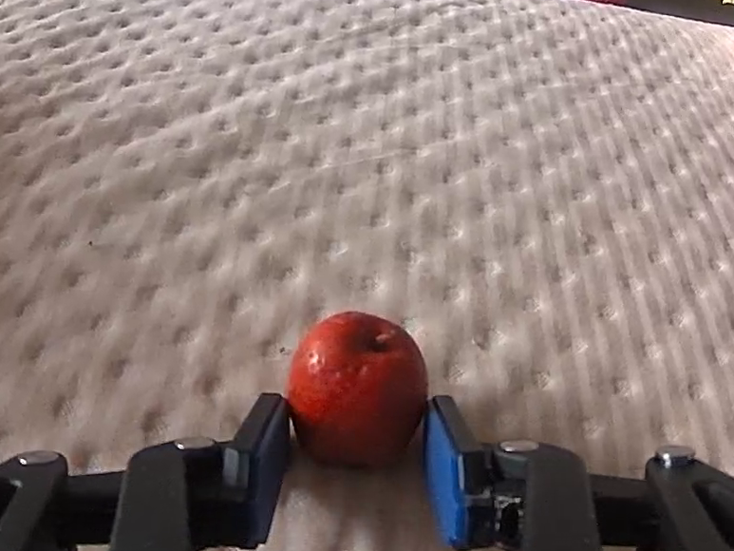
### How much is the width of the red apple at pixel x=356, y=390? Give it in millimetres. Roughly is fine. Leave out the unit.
30

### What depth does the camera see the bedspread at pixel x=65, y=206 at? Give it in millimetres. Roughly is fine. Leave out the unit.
229

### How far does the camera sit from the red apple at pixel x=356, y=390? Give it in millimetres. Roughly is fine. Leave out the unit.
142

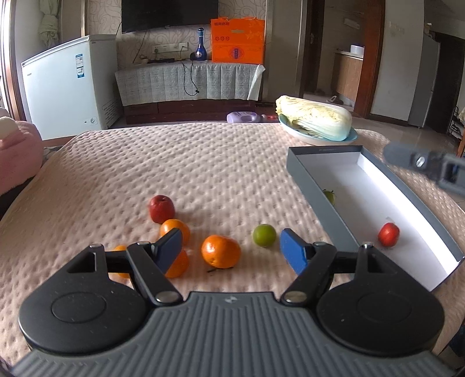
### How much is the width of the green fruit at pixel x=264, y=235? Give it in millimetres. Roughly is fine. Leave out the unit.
26

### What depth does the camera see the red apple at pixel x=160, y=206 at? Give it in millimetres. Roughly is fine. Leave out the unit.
251

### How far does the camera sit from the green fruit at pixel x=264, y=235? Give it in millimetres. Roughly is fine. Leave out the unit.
229

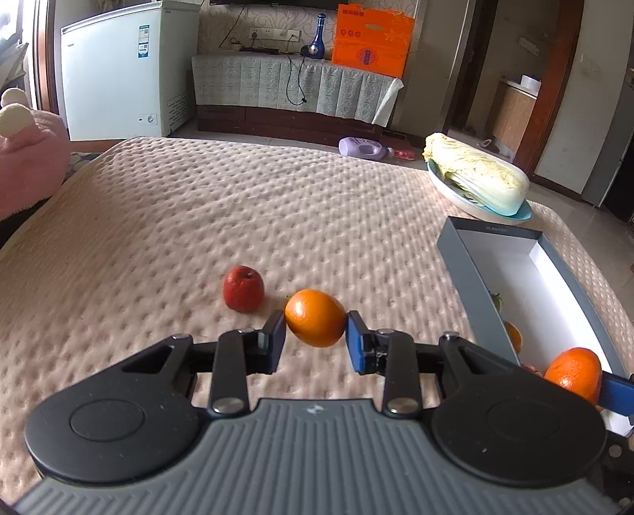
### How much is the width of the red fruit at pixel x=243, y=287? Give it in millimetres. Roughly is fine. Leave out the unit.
32

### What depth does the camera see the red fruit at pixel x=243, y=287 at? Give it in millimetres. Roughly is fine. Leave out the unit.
215

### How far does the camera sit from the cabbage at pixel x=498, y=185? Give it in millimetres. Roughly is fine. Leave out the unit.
385

